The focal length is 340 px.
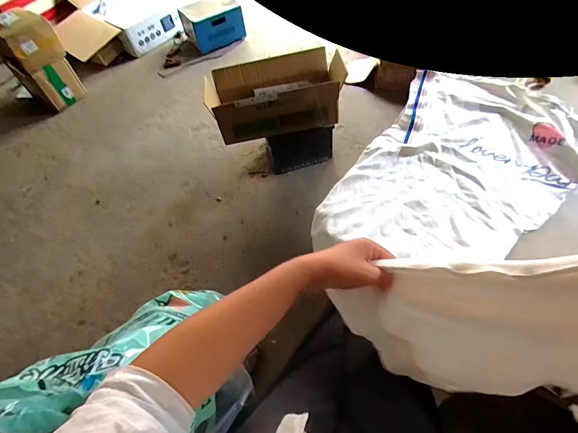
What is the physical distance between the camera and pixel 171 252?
112.3cm

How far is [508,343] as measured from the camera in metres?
0.358

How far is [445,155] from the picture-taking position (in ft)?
2.130

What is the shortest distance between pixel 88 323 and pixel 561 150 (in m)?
1.257

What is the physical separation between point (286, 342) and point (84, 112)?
1.335m

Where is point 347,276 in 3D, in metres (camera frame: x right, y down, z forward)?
(0.068, 0.069, 0.397)

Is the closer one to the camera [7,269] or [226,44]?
[7,269]

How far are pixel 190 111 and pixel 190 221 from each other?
0.571m

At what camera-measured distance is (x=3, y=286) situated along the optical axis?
1.103m

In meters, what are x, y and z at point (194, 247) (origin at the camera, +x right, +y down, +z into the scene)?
(-0.318, 0.101, 1.131)

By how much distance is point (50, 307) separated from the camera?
1069 mm

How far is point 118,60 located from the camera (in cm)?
165.3

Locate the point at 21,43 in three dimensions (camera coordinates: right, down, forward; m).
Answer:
(-1.021, -0.660, 1.254)

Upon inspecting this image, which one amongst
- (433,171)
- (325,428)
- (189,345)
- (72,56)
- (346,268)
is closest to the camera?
(189,345)

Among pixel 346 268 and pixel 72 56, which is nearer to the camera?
pixel 346 268

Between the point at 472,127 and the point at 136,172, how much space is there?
115.4 cm

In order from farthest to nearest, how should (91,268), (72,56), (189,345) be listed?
(72,56)
(91,268)
(189,345)

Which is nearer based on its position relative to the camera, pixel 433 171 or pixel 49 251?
pixel 433 171

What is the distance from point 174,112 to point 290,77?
0.626m

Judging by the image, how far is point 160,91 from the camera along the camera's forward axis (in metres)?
1.515

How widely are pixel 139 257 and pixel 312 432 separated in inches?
32.04

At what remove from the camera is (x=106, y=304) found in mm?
1057

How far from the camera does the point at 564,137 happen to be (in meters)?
0.622
